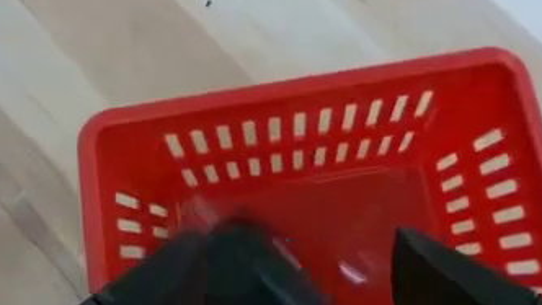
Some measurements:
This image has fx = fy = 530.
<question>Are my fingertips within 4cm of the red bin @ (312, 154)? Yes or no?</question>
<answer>No</answer>
